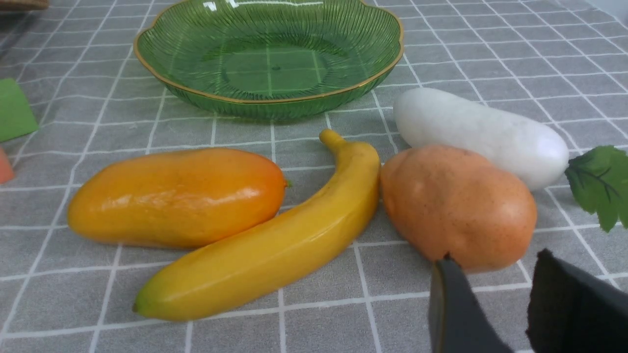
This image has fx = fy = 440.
**Judging by the image, how wide do you think the mango located at (176, 196) is in inches? A rough figure will do. Reply in plain English.**
Maybe 2 in.

**What's your best estimate of how long the mango located at (176, 196) is in inches? A rough figure will do. Reply in plain English.**
It measures roughly 5 in.

**Give the depth of the mango located at (176, 196) relative to the camera. I need it in inches. A rough figure will do. Reply in plain English.**
It's roughly 9 in from the lens.

